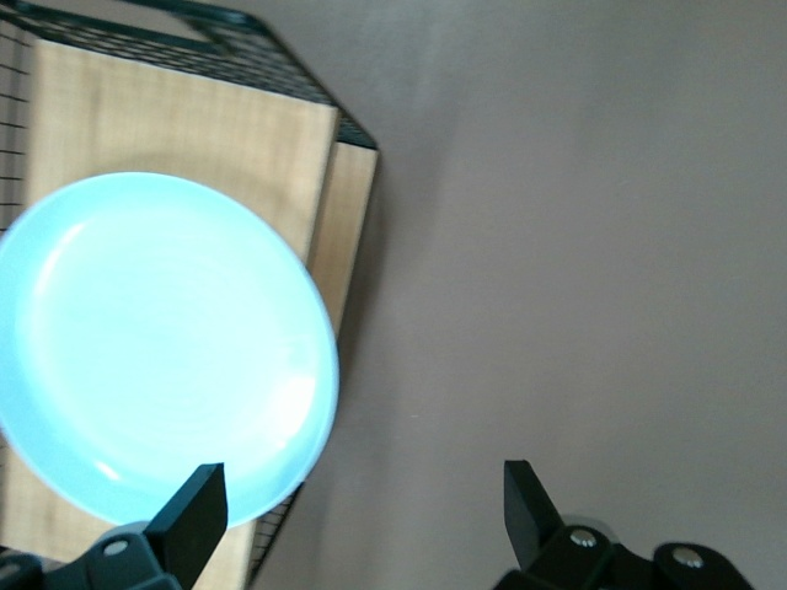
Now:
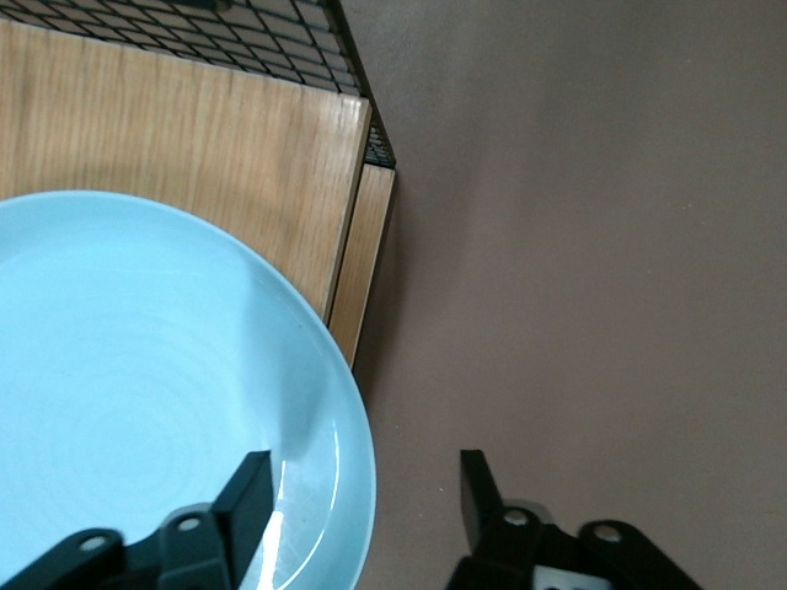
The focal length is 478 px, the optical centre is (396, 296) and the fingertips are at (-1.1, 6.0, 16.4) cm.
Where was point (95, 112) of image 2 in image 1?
[144, 115]
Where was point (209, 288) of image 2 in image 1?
[224, 240]
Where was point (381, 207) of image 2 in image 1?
[365, 181]
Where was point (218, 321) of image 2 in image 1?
[230, 264]
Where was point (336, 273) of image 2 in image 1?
[313, 232]
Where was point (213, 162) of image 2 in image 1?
[226, 151]
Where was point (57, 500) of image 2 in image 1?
[122, 388]
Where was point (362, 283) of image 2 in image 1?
[350, 243]
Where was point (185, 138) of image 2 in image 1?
[207, 134]
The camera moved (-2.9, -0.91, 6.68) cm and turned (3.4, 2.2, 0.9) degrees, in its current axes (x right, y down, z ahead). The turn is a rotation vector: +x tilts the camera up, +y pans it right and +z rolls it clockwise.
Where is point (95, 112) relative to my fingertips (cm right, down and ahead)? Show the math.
Match in image 1: (144, 115)
Lens distortion: small
Corrected for the turn = (144, 115) rotated by (-3.4, -2.2, -0.9) degrees = (123, 147)
Shift in y = 147 - 112 = 35 px
Pixels from centre = 147 - 296 = -149 px
Depth = (focal length * move down - pixels from centre * move ahead) / shift = (478 * (-0.91) - (-149) * 6.68) / 35 = (-434.98 - (-995.32)) / 35 = 560.34 / 35 = 16.0 cm
Right of the camera ~ -10.2 cm
Down from the camera ~ -6.3 cm
Offset = (right, down, depth) - fingertips = (-10.2, -6.3, 16.0) - (-1.1, 6.0, 16.4) = (-9.1, -12.3, -0.4) cm
Between the fingers? no
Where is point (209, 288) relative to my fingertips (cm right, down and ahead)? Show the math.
Match in image 1: (224, 240)
Lens distortion: small
Corrected for the turn = (224, 240) rotated by (-3.4, -2.2, -0.9) degrees = (203, 271)
Shift in y = 271 - 288 = -17 px
Pixels from centre = 271 - 296 = -25 px
Depth = (focal length * move down - pixels from centre * move ahead) / shift = (478 * (-0.91) - (-25) * 6.68) / (-17) = (-434.98 - (-167)) / (-17) = -267.98 / (-17) = 15.8 cm
Right of the camera = (x - centre x) * depth / focal length = (209 - 396) * 15.8 / 478 = -6.2 cm
Down from the camera = (y - centre y) * depth / focal length = (288 - 296) * 15.8 / 478 = -0.3 cm
Offset = (right, down, depth) - fingertips = (-6.2, -0.3, 15.8) - (-1.1, 6.0, 16.4) = (-5.1, -6.3, -0.6) cm
Between the fingers? no
